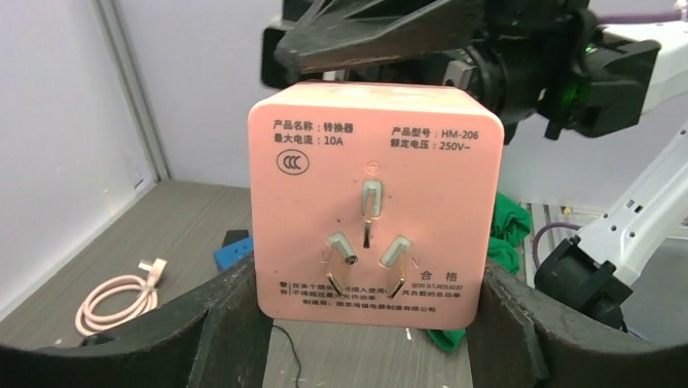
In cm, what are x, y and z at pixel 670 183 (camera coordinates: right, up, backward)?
(32.3, 1.1, -41.5)

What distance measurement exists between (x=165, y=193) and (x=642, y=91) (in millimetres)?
820

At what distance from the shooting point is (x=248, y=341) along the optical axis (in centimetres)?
11.4

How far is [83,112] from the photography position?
0.777 m

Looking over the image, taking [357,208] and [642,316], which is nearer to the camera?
[357,208]

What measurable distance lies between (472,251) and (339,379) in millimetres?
457

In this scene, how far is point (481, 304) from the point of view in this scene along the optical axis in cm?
11.1

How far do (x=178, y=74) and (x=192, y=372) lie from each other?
0.829 m

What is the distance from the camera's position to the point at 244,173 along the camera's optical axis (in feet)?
2.970

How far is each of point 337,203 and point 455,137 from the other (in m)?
0.033

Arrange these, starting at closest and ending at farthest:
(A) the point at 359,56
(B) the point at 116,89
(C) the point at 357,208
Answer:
(C) the point at 357,208 → (A) the point at 359,56 → (B) the point at 116,89

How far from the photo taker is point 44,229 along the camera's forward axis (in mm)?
726

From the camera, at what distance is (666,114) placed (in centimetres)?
62.8

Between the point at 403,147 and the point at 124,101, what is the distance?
884 millimetres

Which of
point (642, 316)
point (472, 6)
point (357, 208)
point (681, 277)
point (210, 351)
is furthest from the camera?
point (681, 277)

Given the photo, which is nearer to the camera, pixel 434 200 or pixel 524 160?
pixel 434 200

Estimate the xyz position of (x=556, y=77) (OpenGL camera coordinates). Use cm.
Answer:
(13.8, 7.5, -27.9)

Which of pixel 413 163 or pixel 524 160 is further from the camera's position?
pixel 524 160

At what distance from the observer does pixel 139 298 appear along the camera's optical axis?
2.082 ft

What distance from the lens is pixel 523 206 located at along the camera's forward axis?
772 mm

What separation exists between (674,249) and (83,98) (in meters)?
0.994

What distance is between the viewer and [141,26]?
0.796 meters

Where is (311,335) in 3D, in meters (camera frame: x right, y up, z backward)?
(-0.042, -0.184, -0.576)
